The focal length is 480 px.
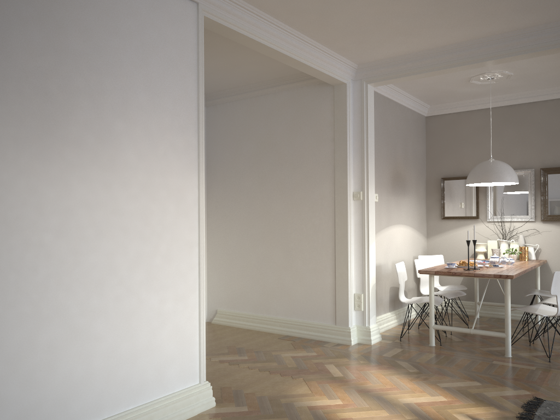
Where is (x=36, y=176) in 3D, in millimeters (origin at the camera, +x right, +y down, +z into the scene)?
(-1166, -198, 2326)

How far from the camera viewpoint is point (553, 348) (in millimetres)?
4639

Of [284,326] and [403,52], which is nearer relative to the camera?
[403,52]

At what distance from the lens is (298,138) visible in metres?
5.22

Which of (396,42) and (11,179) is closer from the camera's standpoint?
(11,179)

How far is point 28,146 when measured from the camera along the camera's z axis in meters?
2.29

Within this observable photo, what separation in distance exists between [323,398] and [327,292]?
1.73m

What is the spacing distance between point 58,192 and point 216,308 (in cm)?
373

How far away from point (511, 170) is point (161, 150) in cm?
381

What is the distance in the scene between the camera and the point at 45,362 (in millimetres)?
2350

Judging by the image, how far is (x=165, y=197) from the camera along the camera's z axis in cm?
296

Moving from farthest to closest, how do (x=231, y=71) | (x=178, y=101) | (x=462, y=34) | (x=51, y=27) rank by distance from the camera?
1. (x=231, y=71)
2. (x=462, y=34)
3. (x=178, y=101)
4. (x=51, y=27)

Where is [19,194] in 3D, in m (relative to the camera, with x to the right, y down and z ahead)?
(-1.21, -0.11, 2.26)

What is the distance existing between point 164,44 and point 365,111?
8.13 feet

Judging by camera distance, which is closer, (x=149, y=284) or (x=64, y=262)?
(x=64, y=262)

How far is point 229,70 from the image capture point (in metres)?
4.97

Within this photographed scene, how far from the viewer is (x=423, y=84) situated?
5536 mm

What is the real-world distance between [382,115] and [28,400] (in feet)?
14.8

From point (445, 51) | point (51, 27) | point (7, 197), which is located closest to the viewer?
point (7, 197)

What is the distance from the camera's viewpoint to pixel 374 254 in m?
4.97

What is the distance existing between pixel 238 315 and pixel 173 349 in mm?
2713

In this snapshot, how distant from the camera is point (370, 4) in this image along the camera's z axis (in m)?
3.48

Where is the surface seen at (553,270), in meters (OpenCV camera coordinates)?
(3.26, 0.63, 5.78)
